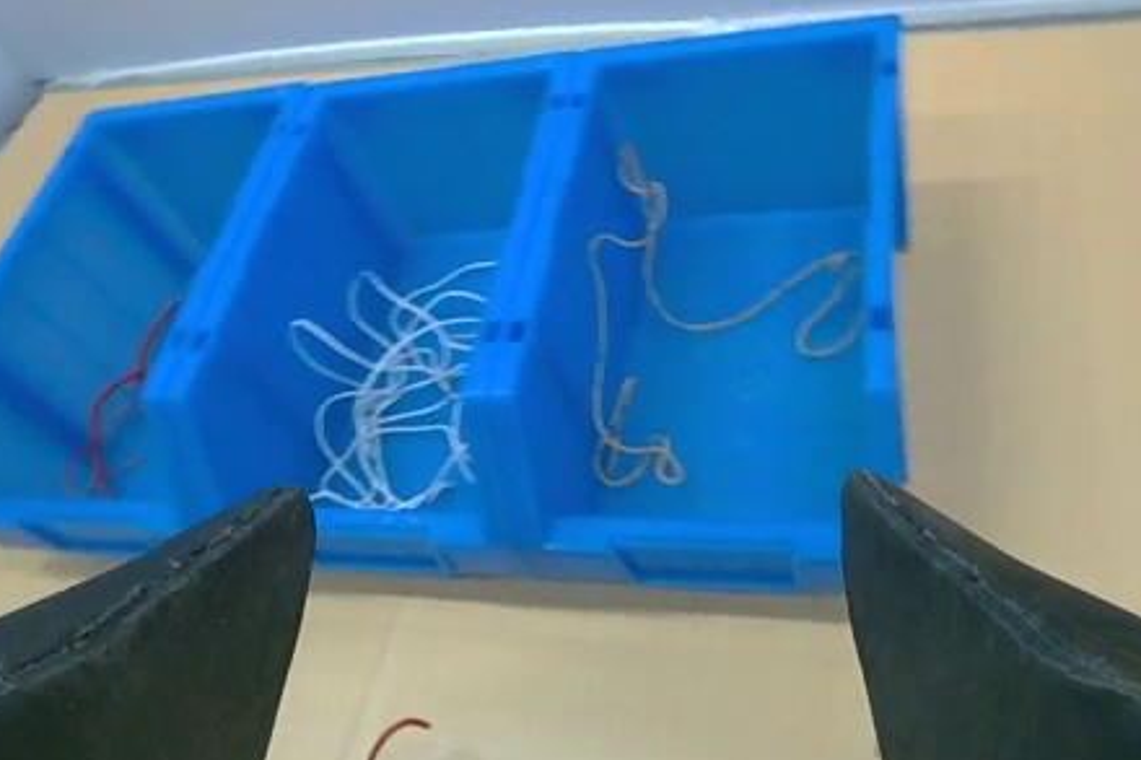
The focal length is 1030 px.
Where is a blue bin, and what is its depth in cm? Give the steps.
Position in the image: (117, 234)
Opposite edges: (31, 542), (140, 106)
Apparent span = sqrt((140 - 31)**2 + (542 - 106)**2) = 449 px
True span ~ 24.2 cm
Depth = focal length * true span / apparent span = 1030 * 24.2 / 449 = 55.5 cm
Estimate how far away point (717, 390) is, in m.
0.49
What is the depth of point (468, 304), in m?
0.57
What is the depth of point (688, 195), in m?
0.55
